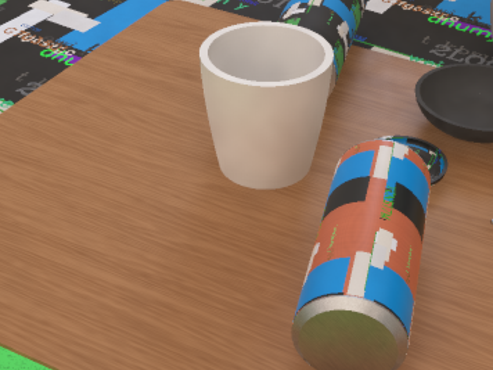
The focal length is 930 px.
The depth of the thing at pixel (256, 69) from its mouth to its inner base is 2.9 in.
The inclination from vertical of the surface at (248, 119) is 6 degrees.
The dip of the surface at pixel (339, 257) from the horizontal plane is 22 degrees.
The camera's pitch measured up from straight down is 54 degrees.
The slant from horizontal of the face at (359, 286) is 3 degrees.
